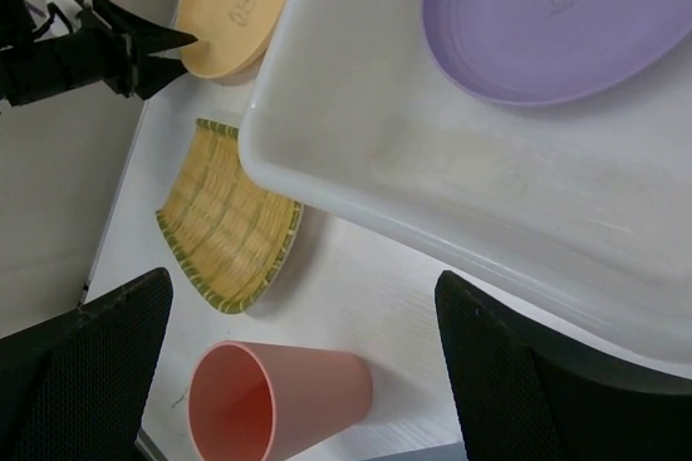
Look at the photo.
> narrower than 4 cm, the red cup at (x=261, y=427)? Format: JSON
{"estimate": false}
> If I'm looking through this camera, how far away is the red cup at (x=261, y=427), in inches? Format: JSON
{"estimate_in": 14.4}
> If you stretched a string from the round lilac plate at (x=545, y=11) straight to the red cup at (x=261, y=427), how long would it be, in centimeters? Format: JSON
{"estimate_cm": 36.9}
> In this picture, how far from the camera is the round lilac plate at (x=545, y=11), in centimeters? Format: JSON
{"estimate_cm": 35.4}
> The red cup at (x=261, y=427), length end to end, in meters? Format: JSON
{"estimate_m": 0.129}
